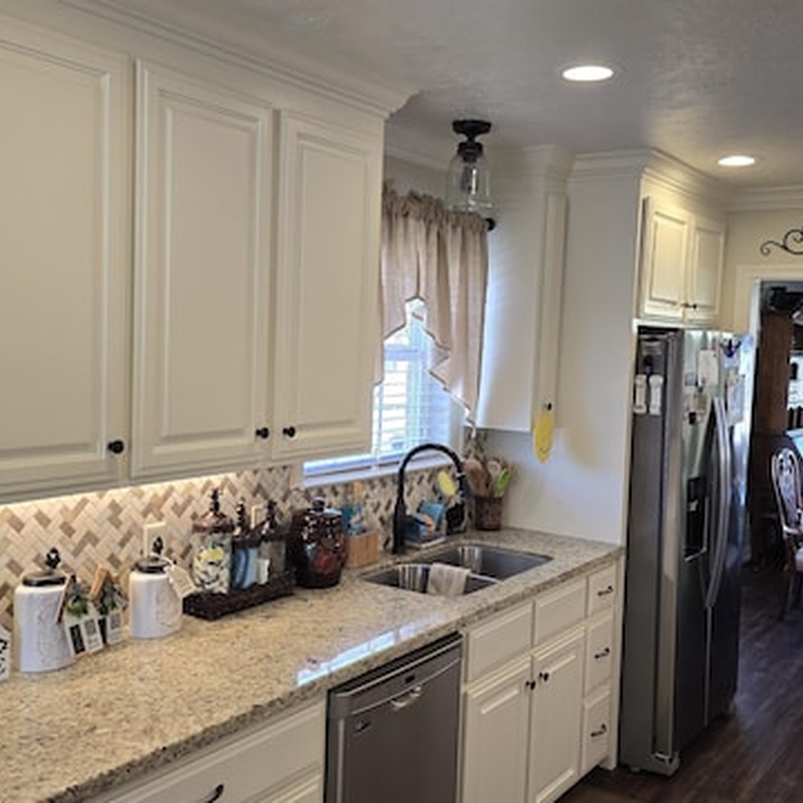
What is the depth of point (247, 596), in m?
2.492
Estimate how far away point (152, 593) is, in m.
2.289
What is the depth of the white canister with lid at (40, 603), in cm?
204.1
